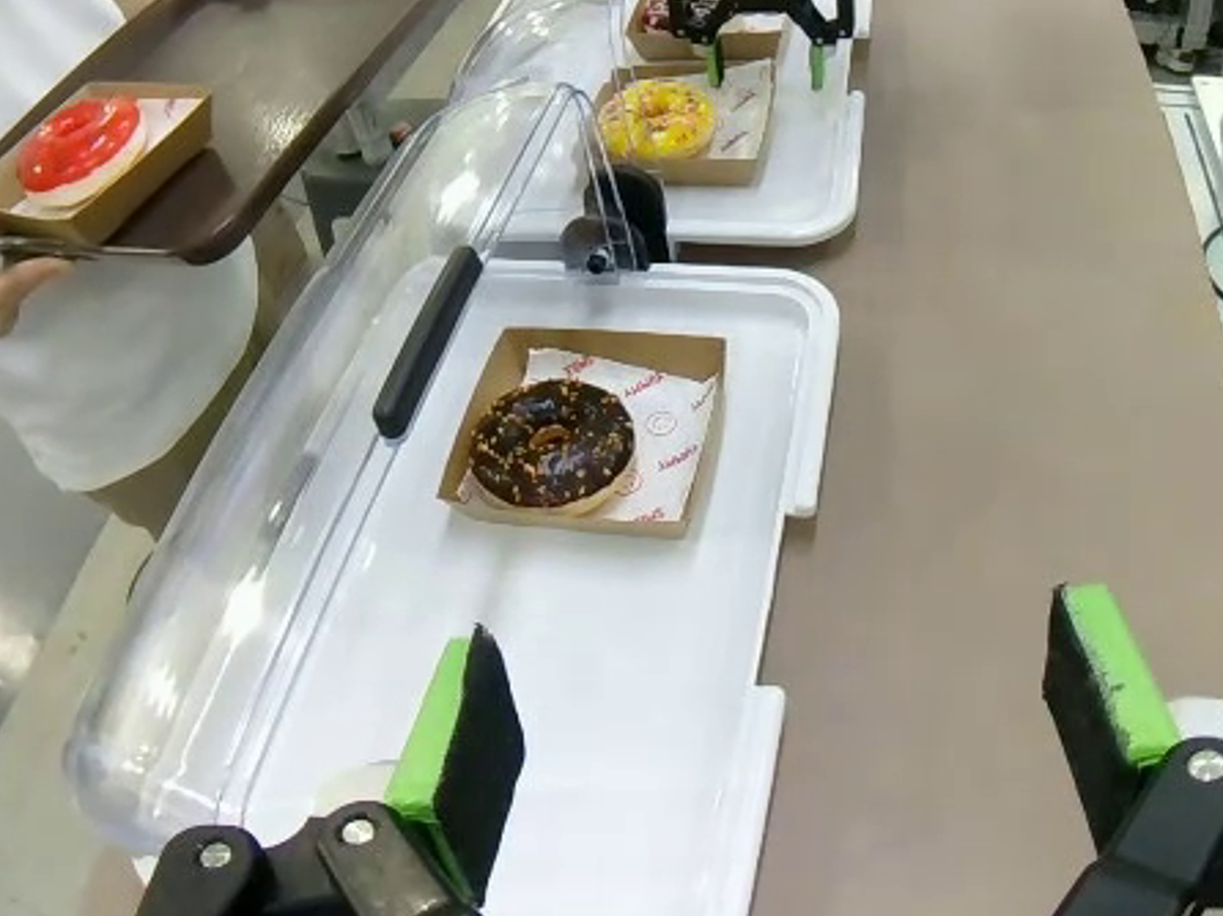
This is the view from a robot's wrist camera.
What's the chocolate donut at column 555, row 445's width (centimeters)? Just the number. 8.9
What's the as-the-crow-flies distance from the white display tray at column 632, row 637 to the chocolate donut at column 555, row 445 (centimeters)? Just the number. 12.1
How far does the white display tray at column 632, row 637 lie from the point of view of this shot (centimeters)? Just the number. 48.0
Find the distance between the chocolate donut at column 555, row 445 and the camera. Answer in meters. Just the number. 0.547
